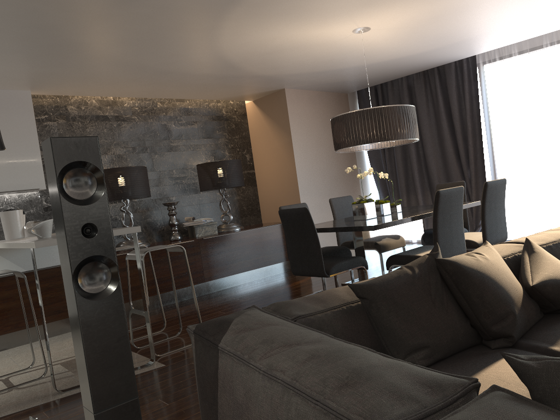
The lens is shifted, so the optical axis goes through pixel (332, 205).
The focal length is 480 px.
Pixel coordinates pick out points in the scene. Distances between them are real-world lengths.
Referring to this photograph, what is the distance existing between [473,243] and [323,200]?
10.4 feet

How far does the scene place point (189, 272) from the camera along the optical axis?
3844 millimetres

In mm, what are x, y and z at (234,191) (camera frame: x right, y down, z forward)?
(-1426, -197, 6998)

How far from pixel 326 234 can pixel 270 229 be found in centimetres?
84

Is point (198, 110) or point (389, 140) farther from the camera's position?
point (198, 110)

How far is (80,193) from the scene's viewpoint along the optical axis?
3.38 ft

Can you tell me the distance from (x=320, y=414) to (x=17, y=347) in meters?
4.66

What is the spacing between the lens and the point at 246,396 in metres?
1.24

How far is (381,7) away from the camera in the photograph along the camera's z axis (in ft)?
13.0

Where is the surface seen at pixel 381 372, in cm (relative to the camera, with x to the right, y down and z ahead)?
(10, 35, 101)

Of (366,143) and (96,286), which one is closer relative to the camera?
(96,286)

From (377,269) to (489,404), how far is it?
3523mm

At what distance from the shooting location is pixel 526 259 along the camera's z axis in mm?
2190

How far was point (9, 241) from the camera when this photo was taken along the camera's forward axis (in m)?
4.08

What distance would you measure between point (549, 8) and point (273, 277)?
4430 millimetres

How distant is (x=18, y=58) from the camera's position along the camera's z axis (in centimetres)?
402

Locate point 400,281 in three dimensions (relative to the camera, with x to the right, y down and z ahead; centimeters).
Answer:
(25, 28, 178)

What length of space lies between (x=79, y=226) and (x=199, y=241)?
16.2 ft

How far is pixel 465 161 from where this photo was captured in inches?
262

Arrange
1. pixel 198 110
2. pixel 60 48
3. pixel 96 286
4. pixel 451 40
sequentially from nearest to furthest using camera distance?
pixel 96 286 → pixel 60 48 → pixel 451 40 → pixel 198 110

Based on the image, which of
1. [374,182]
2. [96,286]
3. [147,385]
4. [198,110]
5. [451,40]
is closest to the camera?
[96,286]

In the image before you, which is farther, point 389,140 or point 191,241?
point 191,241

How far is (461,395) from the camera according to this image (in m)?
0.91
